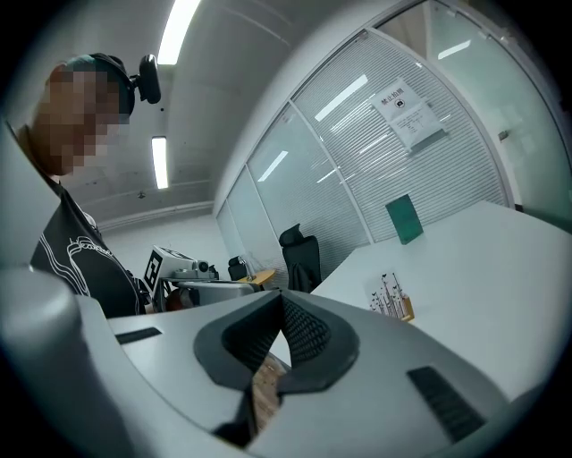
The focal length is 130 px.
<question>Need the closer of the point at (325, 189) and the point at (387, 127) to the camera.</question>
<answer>The point at (387, 127), I think.</answer>
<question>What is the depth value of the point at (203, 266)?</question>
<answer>The camera is 0.7 ft from the point at (203, 266).</answer>
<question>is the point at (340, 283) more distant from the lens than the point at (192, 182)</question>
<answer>No.</answer>
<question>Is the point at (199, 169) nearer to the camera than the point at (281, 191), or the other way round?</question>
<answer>The point at (281, 191) is closer.</answer>
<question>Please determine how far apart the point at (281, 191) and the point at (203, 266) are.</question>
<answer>approx 5.0 ft</answer>
